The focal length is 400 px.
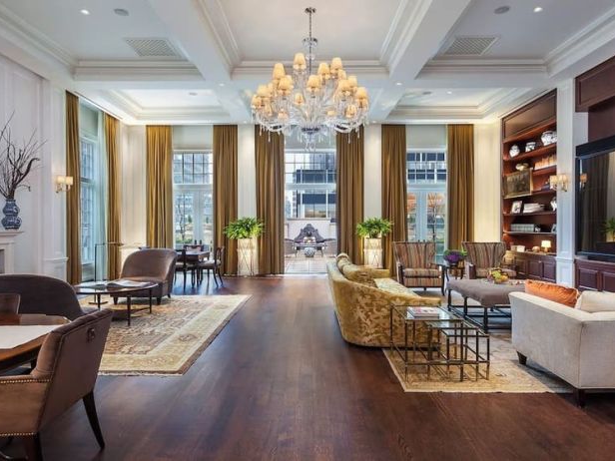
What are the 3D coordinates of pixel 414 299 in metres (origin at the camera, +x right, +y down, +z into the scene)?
(1.11, 0.72, 4.11)

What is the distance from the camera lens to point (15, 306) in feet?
9.10

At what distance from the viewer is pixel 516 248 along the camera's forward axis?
8701 mm

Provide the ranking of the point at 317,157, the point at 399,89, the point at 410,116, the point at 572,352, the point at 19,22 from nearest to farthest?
the point at 572,352, the point at 19,22, the point at 399,89, the point at 410,116, the point at 317,157

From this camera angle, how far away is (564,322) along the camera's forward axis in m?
2.92

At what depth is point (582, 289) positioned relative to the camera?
6.35 m

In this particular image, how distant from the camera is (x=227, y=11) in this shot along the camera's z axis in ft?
17.0

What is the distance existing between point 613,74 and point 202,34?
579 centimetres

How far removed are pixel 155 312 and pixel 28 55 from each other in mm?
4141

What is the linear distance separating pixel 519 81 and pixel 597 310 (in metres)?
5.40

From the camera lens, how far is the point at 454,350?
13.3 feet

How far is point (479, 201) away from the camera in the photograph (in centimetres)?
1005

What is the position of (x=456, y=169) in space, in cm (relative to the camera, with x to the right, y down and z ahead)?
(376, -155, 1000)

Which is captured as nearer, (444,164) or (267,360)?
(267,360)

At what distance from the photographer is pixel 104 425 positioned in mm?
2622

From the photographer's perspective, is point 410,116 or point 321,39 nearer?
point 321,39

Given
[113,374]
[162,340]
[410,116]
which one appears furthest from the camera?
[410,116]

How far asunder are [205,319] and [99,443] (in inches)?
121

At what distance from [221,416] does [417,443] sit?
1.30 metres

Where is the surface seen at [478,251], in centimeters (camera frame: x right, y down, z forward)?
(326, 41, 756)

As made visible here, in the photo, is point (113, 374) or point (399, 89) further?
point (399, 89)

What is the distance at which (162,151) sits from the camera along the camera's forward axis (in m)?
10.1

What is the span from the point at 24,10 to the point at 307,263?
8.97 m
